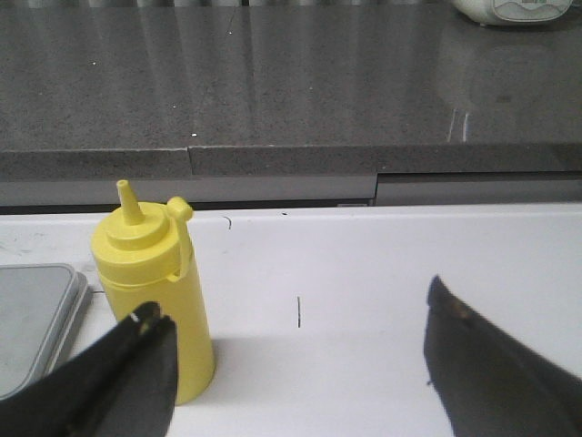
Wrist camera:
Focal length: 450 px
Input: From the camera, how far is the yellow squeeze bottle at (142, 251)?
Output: I'd estimate 27.2 centimetres.
